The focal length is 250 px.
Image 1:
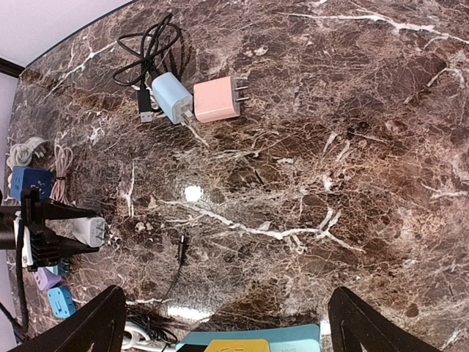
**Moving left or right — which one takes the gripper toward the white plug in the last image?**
Left.

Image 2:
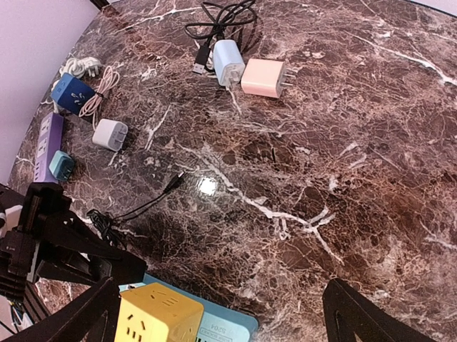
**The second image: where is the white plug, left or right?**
Left.

